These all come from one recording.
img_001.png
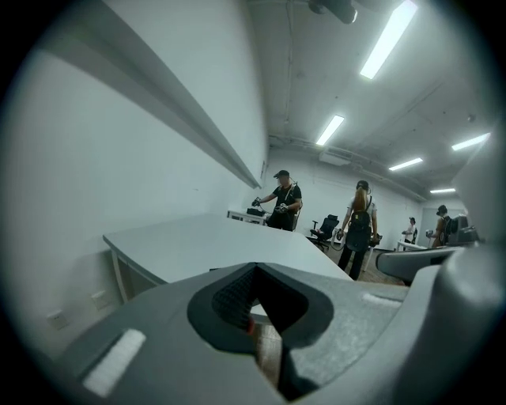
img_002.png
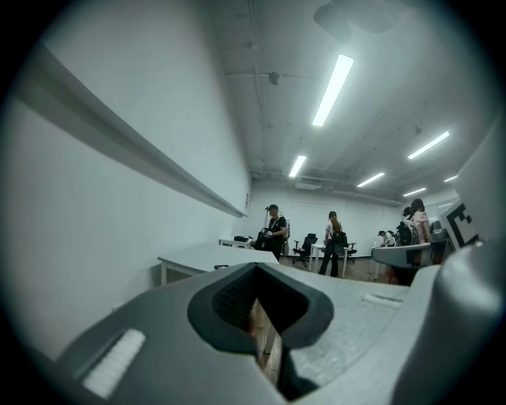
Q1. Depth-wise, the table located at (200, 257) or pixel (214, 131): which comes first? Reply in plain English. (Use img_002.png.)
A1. The table located at (200, 257) sits closer.

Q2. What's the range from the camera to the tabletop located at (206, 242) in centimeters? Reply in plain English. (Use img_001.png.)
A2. The depth is 49.9 cm.

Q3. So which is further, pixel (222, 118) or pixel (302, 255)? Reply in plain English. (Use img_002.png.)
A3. Pixel (302, 255) is more distant.

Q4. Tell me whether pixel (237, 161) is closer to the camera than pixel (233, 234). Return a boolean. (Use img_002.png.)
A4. True

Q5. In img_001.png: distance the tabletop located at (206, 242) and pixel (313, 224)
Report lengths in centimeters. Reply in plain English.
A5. They're about 402.0 cm apart.

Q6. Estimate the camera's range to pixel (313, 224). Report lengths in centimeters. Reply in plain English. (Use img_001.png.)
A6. Roughly 379.4 cm from the viewpoint.

